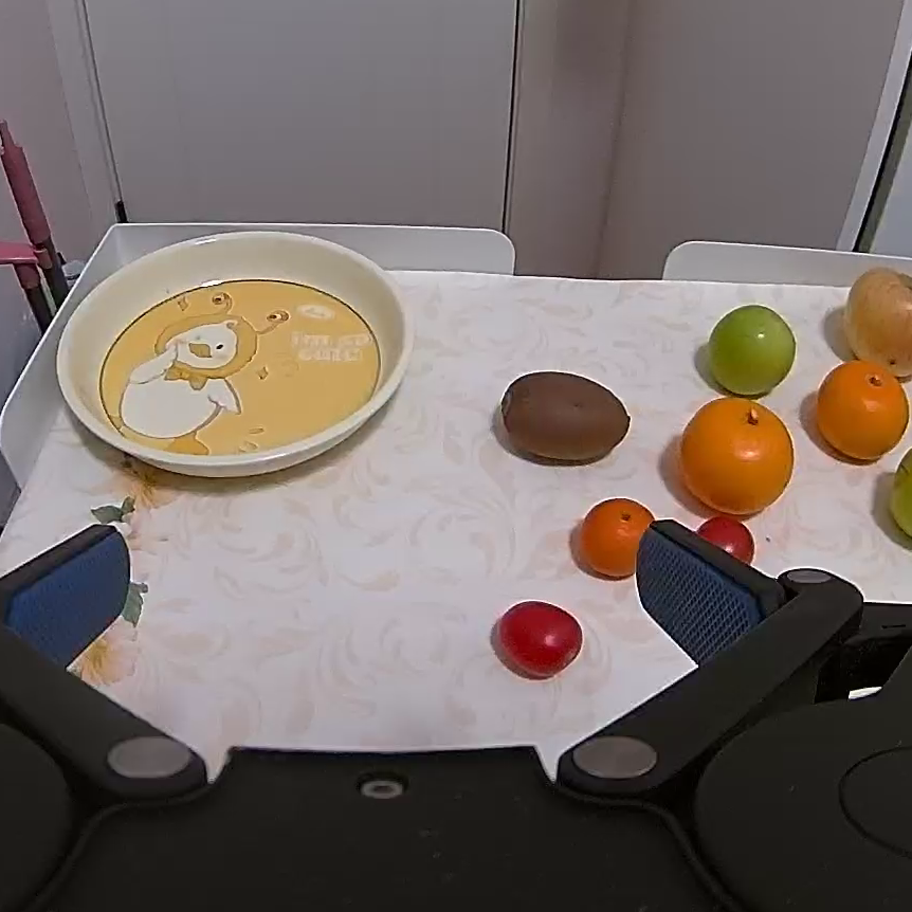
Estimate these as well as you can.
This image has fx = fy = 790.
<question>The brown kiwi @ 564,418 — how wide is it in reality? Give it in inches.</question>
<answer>1.8 in.</answer>
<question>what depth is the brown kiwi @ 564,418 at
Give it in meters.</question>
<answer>0.384 m.</answer>
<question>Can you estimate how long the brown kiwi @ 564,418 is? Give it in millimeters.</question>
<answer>66 mm.</answer>
